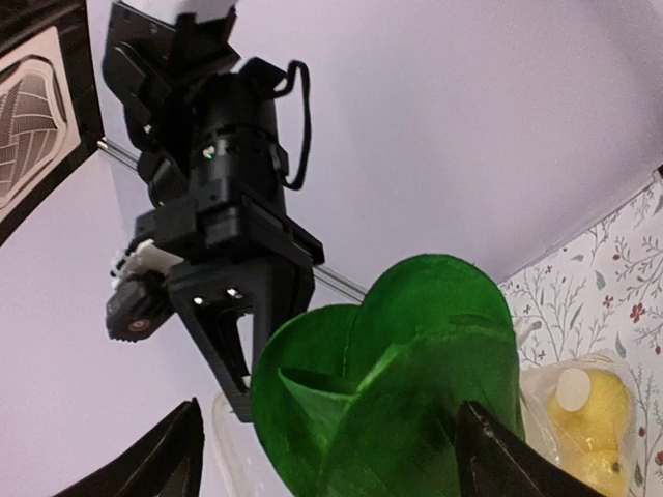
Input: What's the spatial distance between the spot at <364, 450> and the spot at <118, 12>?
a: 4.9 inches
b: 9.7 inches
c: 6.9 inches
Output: b
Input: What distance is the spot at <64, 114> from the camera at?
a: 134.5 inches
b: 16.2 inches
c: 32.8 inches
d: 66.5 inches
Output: d
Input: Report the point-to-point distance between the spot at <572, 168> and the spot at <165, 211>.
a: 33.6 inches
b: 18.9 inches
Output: b
